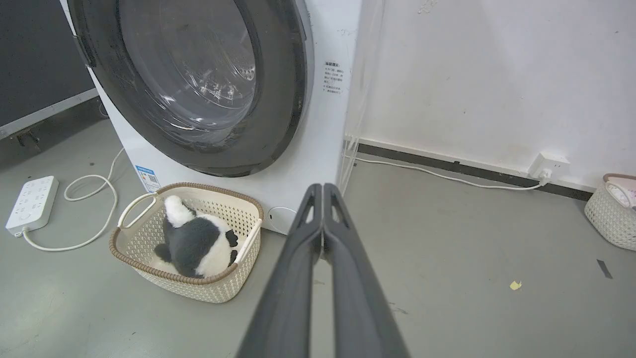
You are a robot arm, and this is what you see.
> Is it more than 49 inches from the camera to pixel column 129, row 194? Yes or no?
No.
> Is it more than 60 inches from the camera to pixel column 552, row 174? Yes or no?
No.
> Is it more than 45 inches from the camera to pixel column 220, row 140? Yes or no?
No.
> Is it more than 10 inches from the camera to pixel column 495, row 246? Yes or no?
Yes.
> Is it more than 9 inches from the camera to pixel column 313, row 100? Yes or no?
Yes.
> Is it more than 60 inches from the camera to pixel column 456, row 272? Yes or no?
No.
